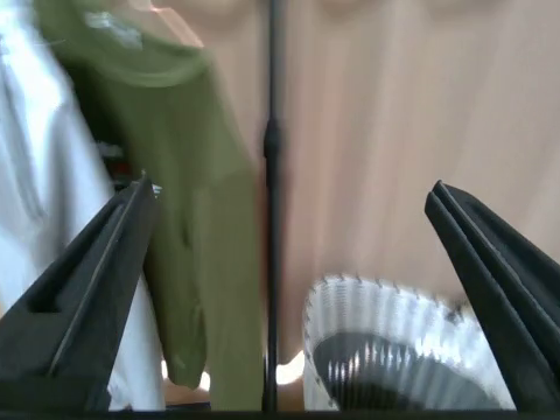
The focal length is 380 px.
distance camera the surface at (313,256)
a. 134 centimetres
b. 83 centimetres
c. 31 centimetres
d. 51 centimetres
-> b
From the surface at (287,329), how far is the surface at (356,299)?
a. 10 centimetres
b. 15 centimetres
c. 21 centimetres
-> c
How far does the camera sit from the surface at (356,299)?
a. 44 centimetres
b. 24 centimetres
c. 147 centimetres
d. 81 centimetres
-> d
